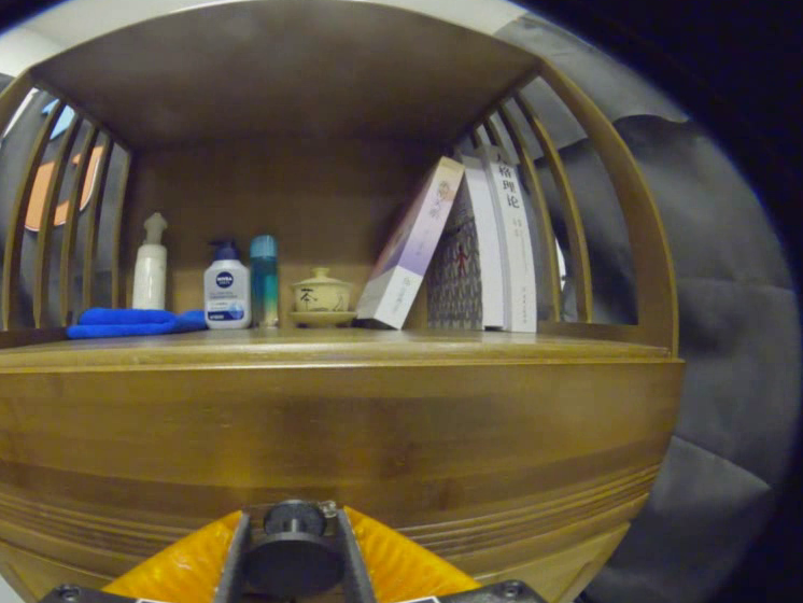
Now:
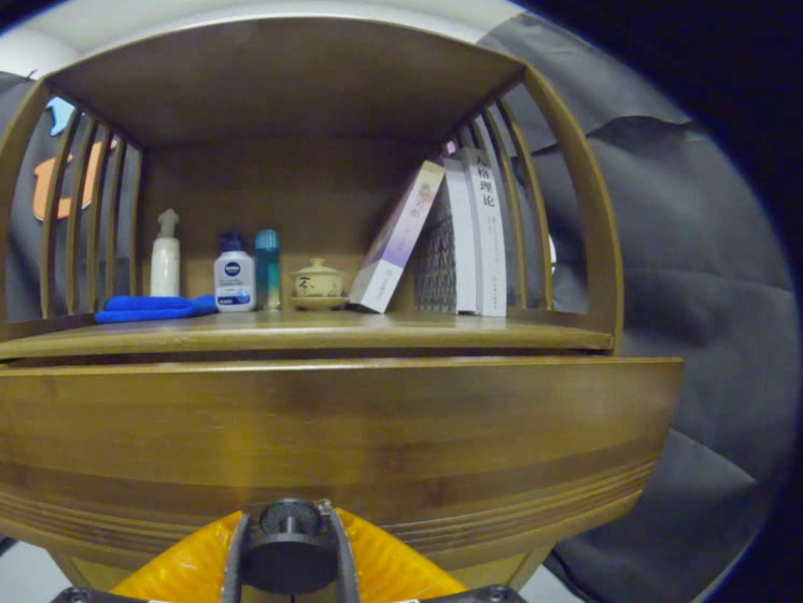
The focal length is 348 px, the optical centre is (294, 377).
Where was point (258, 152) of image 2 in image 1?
[255, 153]
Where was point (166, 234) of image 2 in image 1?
[152, 241]
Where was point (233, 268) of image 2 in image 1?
[225, 279]
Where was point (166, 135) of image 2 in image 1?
[156, 133]
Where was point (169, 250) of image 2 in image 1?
[155, 258]
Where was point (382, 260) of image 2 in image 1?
[398, 267]
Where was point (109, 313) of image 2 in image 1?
[83, 327]
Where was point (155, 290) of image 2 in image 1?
[138, 302]
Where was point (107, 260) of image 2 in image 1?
[84, 268]
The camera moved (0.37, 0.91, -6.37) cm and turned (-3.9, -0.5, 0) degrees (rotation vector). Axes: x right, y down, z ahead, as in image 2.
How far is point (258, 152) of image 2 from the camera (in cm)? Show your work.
In image 1: (255, 153)
Lens distortion: too large to triangulate
Estimated depth ~ 46.1 cm
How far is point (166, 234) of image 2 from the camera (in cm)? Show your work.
In image 1: (152, 241)
Lens distortion: too large to triangulate
Estimated depth ~ 47.4 cm
